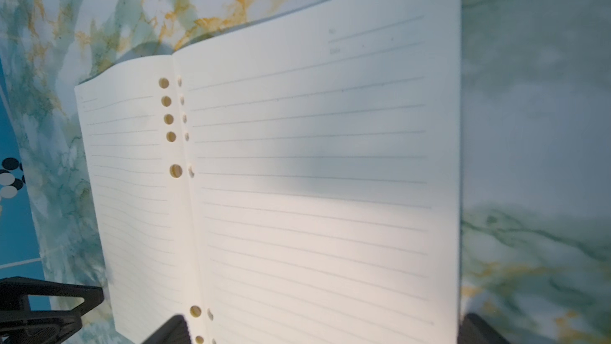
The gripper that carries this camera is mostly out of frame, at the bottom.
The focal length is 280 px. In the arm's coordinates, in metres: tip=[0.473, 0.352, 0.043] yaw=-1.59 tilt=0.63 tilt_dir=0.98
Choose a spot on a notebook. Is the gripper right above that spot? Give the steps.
Notebook: pixel (313, 185)
Spot straight below the gripper: (351, 290)
Error right in the picture ≈ -0.019 m
Error up in the picture ≈ 0.041 m
Picture right, in the arm's axes = (cos(yaw), sin(yaw)) = (cos(-1.59), sin(-1.59)) = (-0.019, -1.000)
Picture up, in the arm's axes = (-sin(yaw), cos(yaw)) = (1.000, -0.019)
Move = error right × picture right + error up × picture up = -0.019 × (-0.019, -1.000) + 0.041 × (1.000, -0.019) = (0.041, 0.018) m
Goal = tip + move = (0.473, 0.352) + (0.041, 0.018) = (0.514, 0.370) m
Length of the move = √(0.041² + 0.018²) = 0.045 m
Lined up (within 0.02 m)? 0.045 ≥ 0.02, so no
